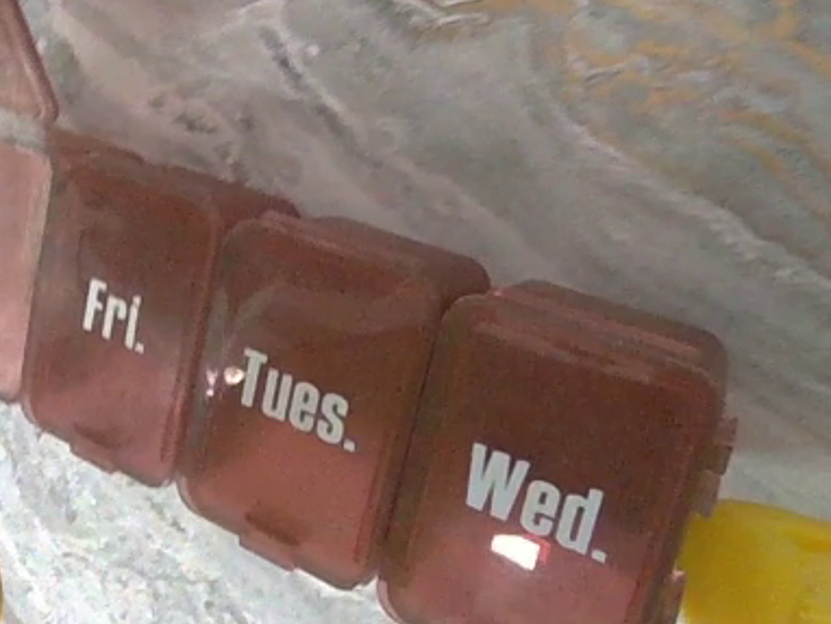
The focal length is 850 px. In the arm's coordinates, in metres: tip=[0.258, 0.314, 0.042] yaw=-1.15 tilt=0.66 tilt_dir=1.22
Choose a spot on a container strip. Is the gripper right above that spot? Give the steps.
Container strip: at (327, 401)
Where the gripper would land: (349, 541)
Error right in the picture ≈ -0.002 m
Error up in the picture ≈ 0.016 m
Picture right, in the arm's axes = (cos(yaw), sin(yaw)) = (cos(-1.15), sin(-1.15)) = (0.408, -0.913)
Picture up, in the arm's axes = (-sin(yaw), cos(yaw)) = (0.913, 0.408)
Move = error right × picture right + error up × picture up = -0.002 × (0.408, -0.913) + 0.016 × (0.913, 0.408) = (0.014, 0.008) m
New position = tip + move = (0.258, 0.314) + (0.014, 0.008) = (0.272, 0.322) m
Length of the move = √(0.014² + 0.008²) = 0.016 m
Lined up (within 0.02 m)? 0.016 < 0.02, so yes
